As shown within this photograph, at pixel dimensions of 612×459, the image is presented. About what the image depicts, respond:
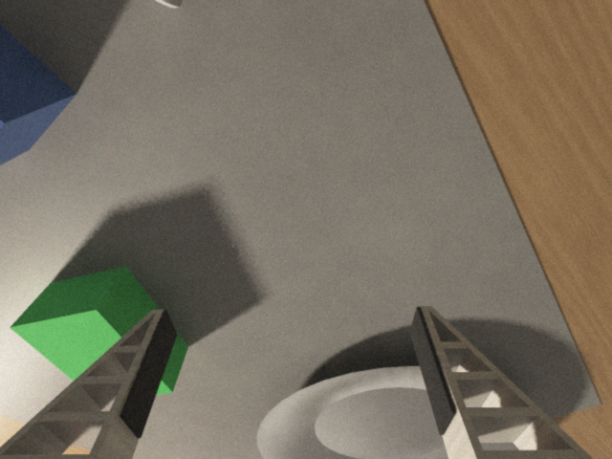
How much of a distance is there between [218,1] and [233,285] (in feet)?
0.452

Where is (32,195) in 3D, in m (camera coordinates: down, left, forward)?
(-0.016, 0.133, 0.161)

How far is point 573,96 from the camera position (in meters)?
0.133

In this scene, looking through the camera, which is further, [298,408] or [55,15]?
[298,408]

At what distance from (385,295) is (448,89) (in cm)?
11.7

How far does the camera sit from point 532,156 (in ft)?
0.486

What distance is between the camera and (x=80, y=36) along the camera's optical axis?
0.123m

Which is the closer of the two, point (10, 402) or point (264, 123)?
point (264, 123)

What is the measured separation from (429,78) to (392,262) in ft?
0.308

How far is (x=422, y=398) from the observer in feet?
0.838

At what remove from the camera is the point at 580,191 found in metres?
0.158

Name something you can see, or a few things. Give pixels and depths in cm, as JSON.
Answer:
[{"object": "plate", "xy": [358, 420], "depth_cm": 27.6}, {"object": "block", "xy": [91, 321], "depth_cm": 16.5}]

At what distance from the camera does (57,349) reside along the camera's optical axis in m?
0.178

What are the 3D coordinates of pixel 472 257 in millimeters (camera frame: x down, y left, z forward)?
(15, -91, 181)

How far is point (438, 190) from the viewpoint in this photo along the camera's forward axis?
0.517 ft

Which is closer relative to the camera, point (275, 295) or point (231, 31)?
point (231, 31)

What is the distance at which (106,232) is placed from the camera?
0.174 metres

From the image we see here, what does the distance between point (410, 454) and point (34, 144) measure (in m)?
0.370
